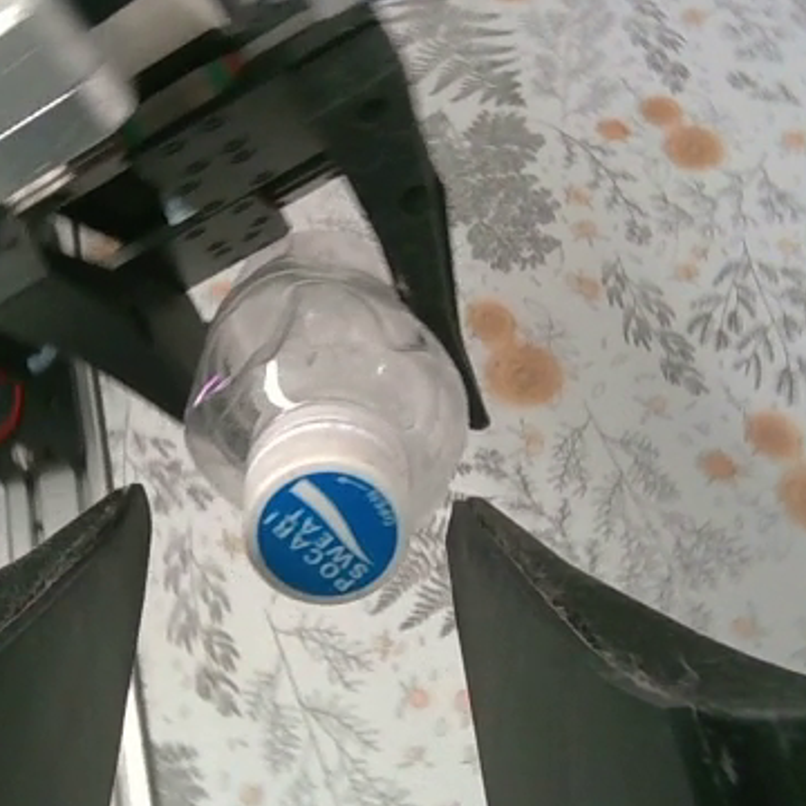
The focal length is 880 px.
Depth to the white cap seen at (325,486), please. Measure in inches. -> 5.8 inches
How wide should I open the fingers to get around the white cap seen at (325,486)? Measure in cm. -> 2.8 centimeters
